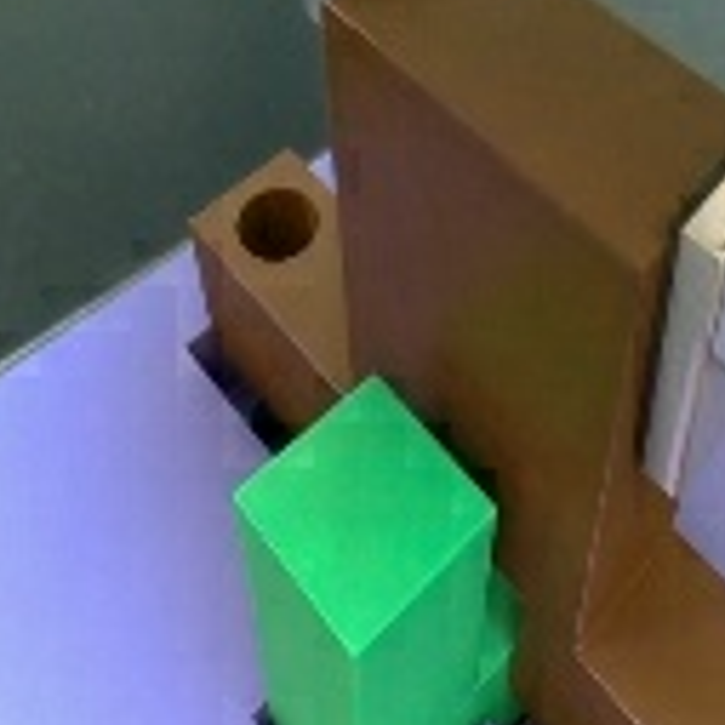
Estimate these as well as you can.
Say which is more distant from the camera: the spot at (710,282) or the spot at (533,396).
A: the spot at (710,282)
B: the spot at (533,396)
B
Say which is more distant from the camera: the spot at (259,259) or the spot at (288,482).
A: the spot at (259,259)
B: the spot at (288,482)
A
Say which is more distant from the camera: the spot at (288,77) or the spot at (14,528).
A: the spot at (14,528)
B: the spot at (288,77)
B
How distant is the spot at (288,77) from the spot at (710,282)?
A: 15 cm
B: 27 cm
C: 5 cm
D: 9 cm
B
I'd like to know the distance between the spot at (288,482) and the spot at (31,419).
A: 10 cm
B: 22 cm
A
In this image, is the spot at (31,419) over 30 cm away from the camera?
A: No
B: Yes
A
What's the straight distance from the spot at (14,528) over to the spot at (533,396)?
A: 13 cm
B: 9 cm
A
